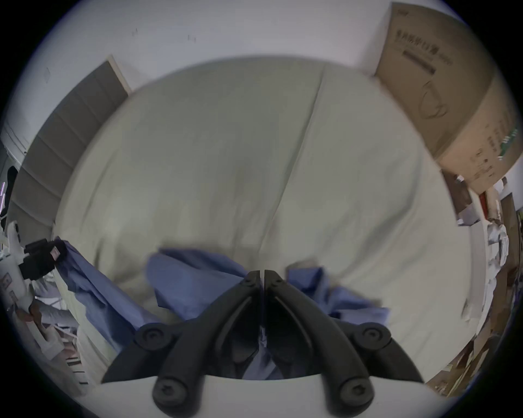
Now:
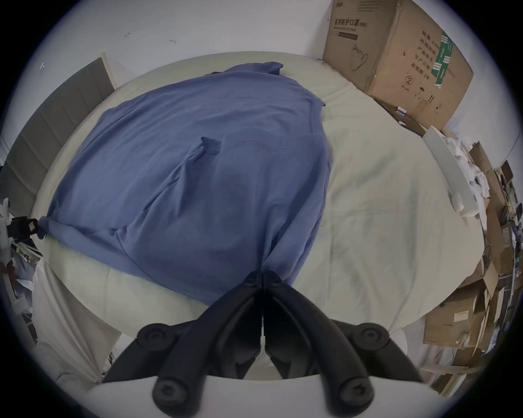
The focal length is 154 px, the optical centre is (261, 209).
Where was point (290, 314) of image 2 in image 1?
on the gripper
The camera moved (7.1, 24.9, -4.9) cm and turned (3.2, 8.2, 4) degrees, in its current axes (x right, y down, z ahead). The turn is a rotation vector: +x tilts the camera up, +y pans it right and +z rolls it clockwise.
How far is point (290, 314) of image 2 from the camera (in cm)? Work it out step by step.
In image 1: it moves with the camera, so can't triangulate
Estimated depth ≈ 6.1 cm
